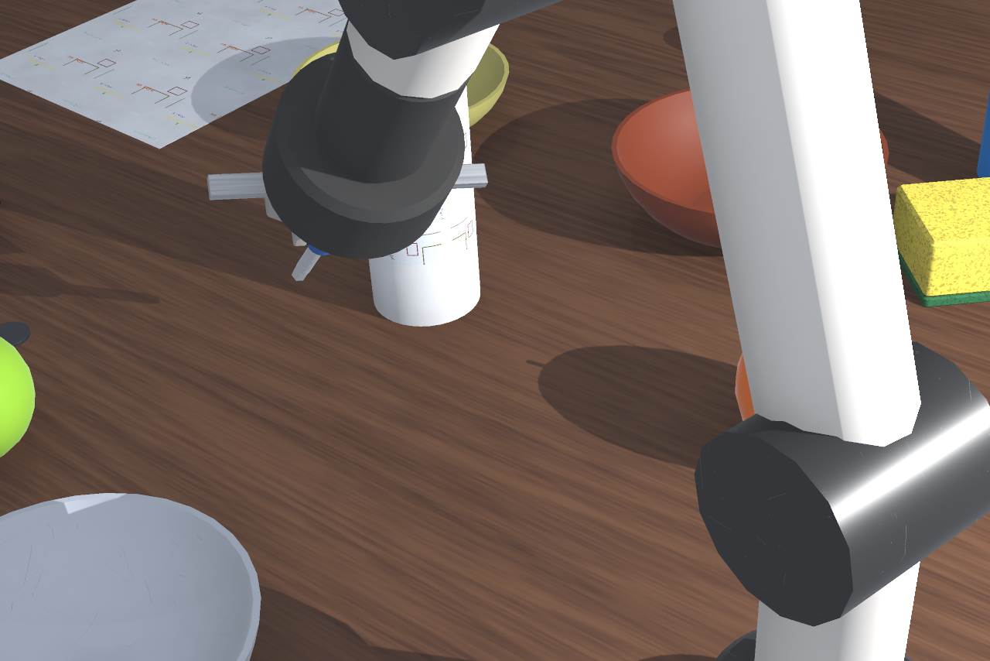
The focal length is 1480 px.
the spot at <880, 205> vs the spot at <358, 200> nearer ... The spot at <880, 205>
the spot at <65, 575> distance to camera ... 25 inches
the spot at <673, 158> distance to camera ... 36 inches
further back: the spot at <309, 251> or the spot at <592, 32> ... The spot at <592, 32>
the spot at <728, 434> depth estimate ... 18 inches
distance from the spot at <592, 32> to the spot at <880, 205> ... 27 inches
